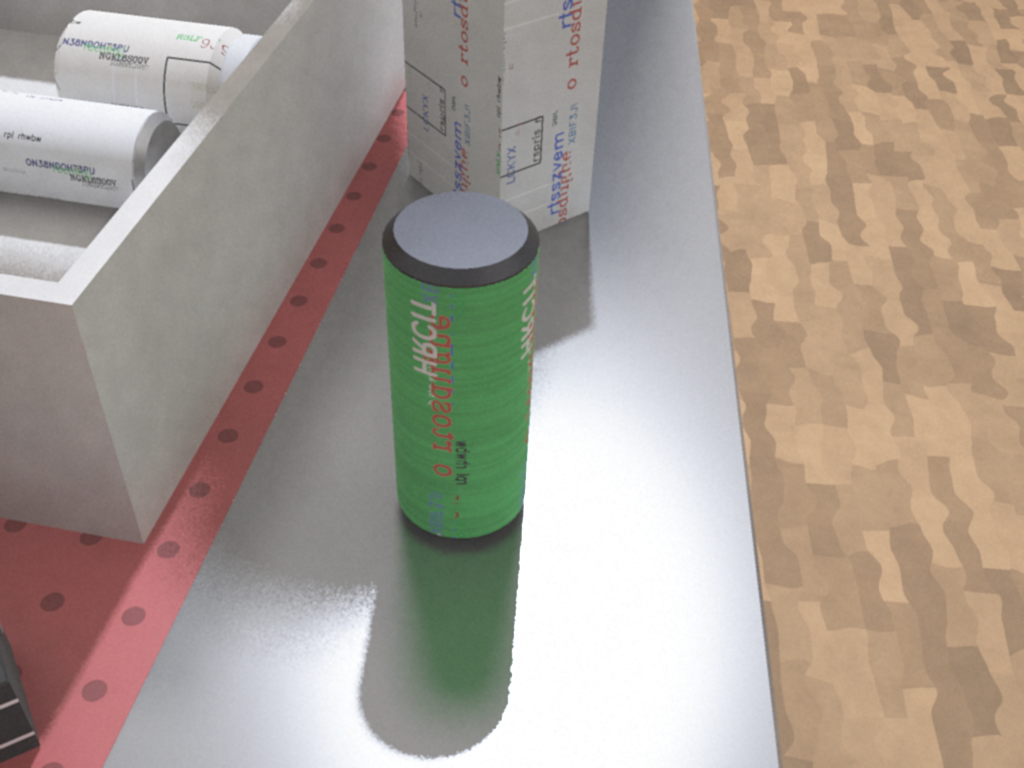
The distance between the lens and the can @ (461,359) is 38 centimetres.
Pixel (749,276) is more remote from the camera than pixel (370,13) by 130 centimetres.
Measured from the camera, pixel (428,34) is 57 centimetres away.
